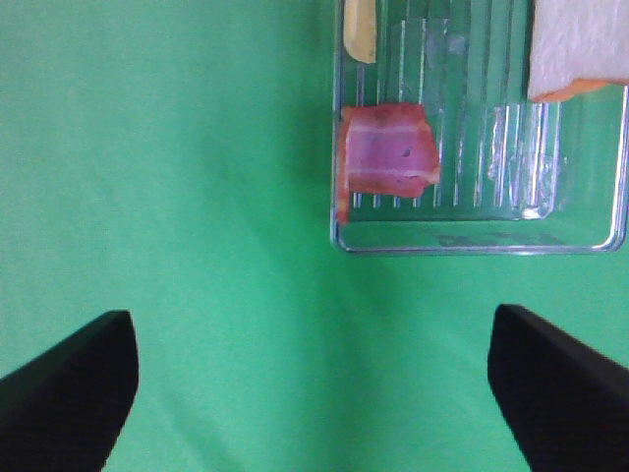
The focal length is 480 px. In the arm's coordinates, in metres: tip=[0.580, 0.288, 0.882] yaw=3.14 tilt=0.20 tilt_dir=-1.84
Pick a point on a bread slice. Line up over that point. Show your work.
Bread slice: at (580, 44)
Going straight down, the gripper lands at: (293, 226)
Gap right in the image ≈ 0.126 m
Gap up in the image ≈ 0.091 m
Image right, in the arm's axes = (cos(yaw), sin(yaw)) = (cos(3.14), sin(3.14)) = (-1.000, 0.002)
Image up, in the arm's axes = (-sin(yaw), cos(yaw)) = (-0.002, -1.000)
Move = gap right · image right + gap up · image up = 0.126 · (-1.000, 0.002) + 0.091 · (-0.002, -1.000) = (-0.126, -0.091) m
New position = tip + move = (0.580, 0.288) + (-0.126, -0.091) = (0.454, 0.197) m
Distance to move = √((-0.126)² + (-0.091)²) = 0.155 m
Lined up already (within 0.02 m)? 0.155 ≥ 0.02, so no
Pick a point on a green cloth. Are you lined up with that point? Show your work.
Green cloth: at (167, 123)
Going straight down, the gripper lands at: (293, 226)
Gap right in the image ≈ -0.066 m
Gap up in the image ≈ 0.054 m
Image right, in the arm's axes = (cos(yaw), sin(yaw)) = (cos(3.14), sin(3.14)) = (-1.000, 0.002)
Image up, in the arm's axes = (-sin(yaw), cos(yaw)) = (-0.002, -1.000)
Move = gap right · image right + gap up · image up = -0.066 · (-1.000, 0.002) + 0.054 · (-0.002, -1.000) = (0.066, -0.054) m
New position = tip + move = (0.580, 0.288) + (0.066, -0.054) = (0.646, 0.234) m
Distance to move = √(0.066² + (-0.054)²) = 0.085 m
Lined up (within 0.02 m)? 0.085 ≥ 0.02, so no
